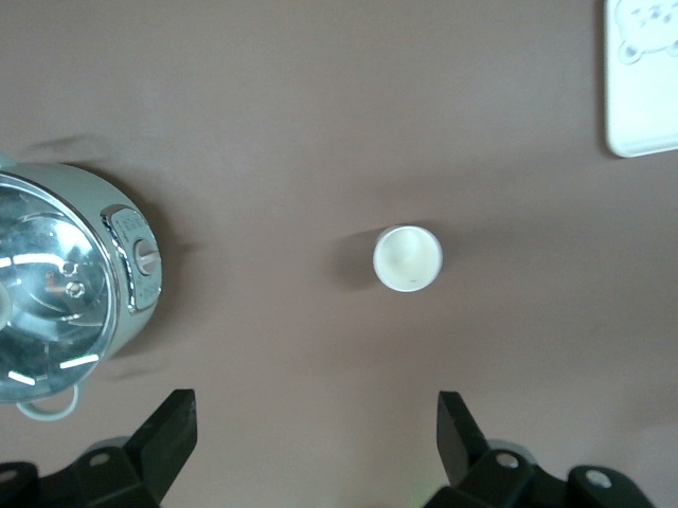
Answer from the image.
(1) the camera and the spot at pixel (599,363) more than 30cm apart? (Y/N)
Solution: Y
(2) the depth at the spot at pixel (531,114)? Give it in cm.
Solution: 53.2cm
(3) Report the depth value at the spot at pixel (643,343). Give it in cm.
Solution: 61.5cm
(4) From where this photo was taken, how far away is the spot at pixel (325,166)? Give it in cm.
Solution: 52.9cm
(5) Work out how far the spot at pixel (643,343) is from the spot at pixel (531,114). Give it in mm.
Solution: 388mm
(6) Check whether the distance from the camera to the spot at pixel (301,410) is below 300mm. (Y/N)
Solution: N
